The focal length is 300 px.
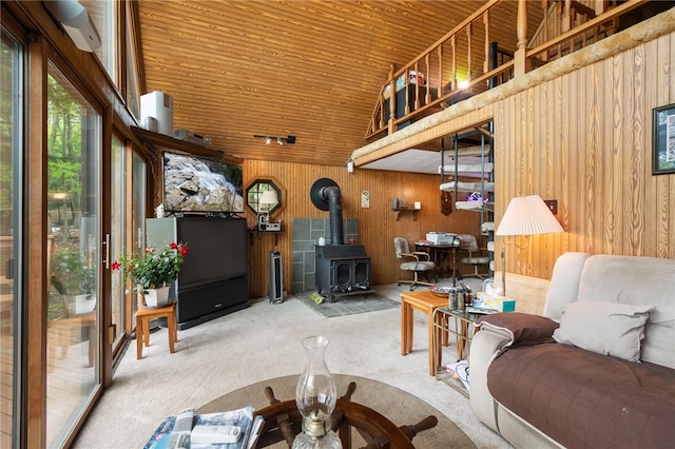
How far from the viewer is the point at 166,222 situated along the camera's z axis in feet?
10.9

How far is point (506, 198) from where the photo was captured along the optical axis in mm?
2627

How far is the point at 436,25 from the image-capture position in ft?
13.2

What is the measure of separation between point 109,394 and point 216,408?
1.46m

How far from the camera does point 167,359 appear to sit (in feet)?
8.38

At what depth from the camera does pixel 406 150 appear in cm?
411

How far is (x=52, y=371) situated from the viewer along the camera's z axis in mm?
1578

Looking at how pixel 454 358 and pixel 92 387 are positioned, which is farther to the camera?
pixel 454 358

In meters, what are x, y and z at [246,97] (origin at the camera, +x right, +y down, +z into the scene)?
(-1.23, -1.72, 4.01)

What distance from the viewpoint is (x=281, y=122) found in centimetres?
441

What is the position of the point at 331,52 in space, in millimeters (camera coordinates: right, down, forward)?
(-75, -2234, 3844)

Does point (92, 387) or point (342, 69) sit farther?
point (342, 69)

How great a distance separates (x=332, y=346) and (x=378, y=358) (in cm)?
49

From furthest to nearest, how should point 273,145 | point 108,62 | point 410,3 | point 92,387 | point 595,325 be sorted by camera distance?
point 273,145 → point 410,3 → point 108,62 → point 92,387 → point 595,325

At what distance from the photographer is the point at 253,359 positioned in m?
2.57

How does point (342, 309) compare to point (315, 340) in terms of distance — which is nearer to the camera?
point (315, 340)

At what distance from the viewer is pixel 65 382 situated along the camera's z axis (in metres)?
1.70

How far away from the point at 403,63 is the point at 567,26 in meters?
1.95

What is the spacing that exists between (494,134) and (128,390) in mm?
3603

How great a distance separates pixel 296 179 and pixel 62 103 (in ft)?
11.7

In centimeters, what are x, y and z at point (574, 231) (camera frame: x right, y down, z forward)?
(174, 5, 218)

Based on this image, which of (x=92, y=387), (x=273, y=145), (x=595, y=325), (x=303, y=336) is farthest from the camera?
(x=273, y=145)

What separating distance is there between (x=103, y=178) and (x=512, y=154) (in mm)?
3195
